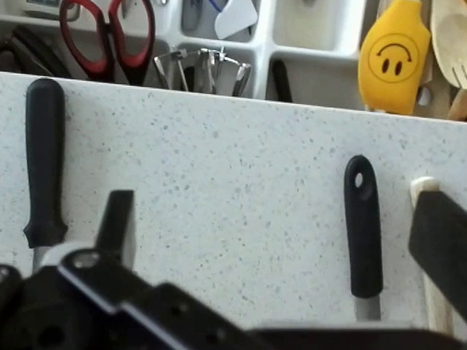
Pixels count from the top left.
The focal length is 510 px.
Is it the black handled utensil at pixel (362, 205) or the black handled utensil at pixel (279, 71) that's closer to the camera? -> Closer: the black handled utensil at pixel (362, 205)
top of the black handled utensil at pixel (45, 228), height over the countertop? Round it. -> It reaches 0.02 meters.
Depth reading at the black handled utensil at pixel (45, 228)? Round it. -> Close to 0.41 meters.
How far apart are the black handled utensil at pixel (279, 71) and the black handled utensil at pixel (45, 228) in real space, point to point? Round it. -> Just about 0.29 meters.
